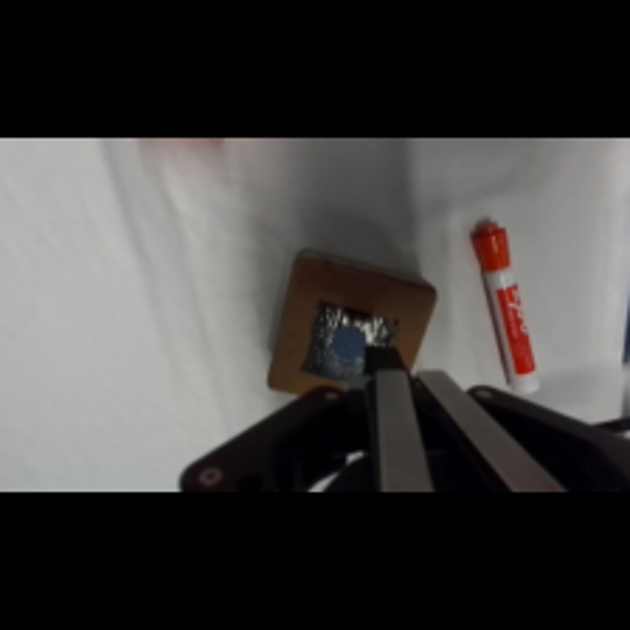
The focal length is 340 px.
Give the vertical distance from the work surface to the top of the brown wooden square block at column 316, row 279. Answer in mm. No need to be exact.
37 mm

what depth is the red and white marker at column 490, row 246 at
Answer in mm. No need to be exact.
217 mm

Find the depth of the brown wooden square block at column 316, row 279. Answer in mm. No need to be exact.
199 mm

